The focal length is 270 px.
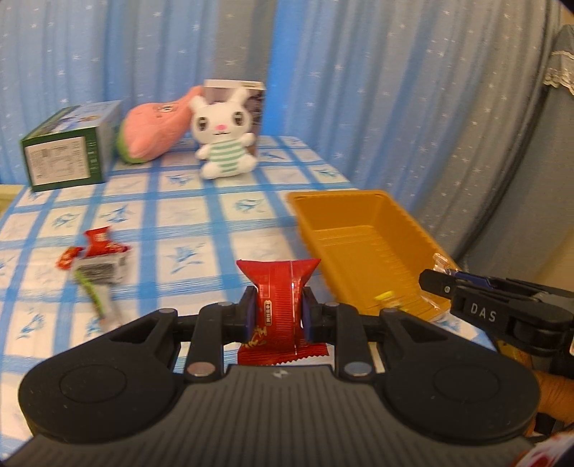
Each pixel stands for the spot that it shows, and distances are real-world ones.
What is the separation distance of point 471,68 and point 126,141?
116.3 cm

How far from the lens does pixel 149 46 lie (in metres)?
0.603

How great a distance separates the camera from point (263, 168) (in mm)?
633

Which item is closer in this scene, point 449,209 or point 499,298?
point 499,298

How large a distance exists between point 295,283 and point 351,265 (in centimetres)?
30.5

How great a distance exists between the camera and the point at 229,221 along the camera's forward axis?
459 millimetres

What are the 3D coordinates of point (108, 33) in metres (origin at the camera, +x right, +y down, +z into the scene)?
(-0.549, -0.619, 0.550)

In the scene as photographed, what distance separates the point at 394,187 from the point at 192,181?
838 mm

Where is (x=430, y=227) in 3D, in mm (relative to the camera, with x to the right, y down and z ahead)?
(760, 0, 1204)

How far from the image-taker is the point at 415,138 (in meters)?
0.909

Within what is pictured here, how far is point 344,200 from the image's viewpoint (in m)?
0.473

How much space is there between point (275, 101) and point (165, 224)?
0.579 meters

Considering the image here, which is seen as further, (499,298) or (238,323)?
(499,298)

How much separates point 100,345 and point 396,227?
1.590 ft

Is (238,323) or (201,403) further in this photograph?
(238,323)

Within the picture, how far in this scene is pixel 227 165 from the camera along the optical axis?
540 millimetres

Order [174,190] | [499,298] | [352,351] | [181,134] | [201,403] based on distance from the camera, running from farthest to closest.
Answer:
[181,134]
[174,190]
[499,298]
[352,351]
[201,403]

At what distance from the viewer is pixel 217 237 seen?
0.422 metres

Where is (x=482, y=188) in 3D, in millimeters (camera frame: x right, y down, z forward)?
(956, -181, 988)

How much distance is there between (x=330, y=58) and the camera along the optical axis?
27.33 inches

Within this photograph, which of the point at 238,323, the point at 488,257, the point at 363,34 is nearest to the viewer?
the point at 238,323

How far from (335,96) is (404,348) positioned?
0.841 meters

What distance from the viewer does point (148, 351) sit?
0.064 m
